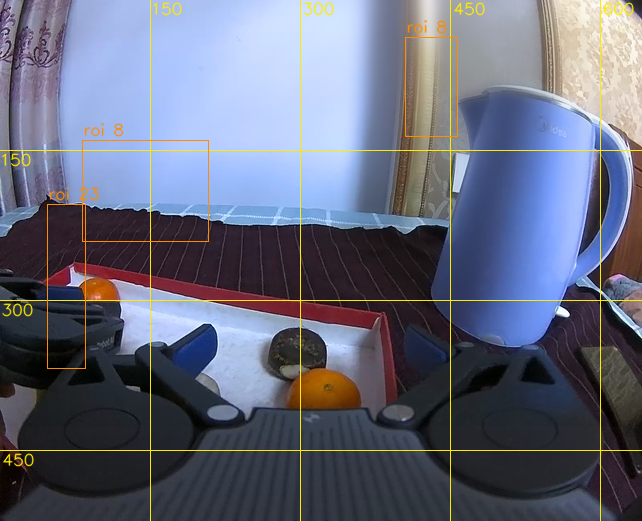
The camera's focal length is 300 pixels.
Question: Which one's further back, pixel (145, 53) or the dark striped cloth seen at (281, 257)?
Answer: Depth comparison of pixel (145, 53) and the dark striped cloth seen at (281, 257): the farther is pixel (145, 53).

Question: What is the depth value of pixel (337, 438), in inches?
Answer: The camera sees pixel (337, 438) at a depth of 2.0 inches.

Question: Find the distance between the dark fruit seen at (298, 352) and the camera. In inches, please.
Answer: Relative to the camera, the dark fruit seen at (298, 352) sits at a depth of 7.4 inches.

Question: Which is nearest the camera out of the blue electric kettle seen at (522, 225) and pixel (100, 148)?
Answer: From the camera's viewpoint, the closer of the blue electric kettle seen at (522, 225) and pixel (100, 148) is the blue electric kettle seen at (522, 225).

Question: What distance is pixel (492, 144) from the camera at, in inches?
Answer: Pixel (492, 144) lies at roughly 8.3 inches from the camera.

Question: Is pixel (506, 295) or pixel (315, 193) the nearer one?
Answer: In the comparison between pixel (506, 295) and pixel (315, 193), the closer to the camera is pixel (506, 295).

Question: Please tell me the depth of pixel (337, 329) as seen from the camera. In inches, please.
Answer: The depth of pixel (337, 329) is 8.6 inches.

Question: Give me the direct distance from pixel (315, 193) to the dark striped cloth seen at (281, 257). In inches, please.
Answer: The dark striped cloth seen at (281, 257) lies at a distance from pixel (315, 193) of about 17.5 inches.

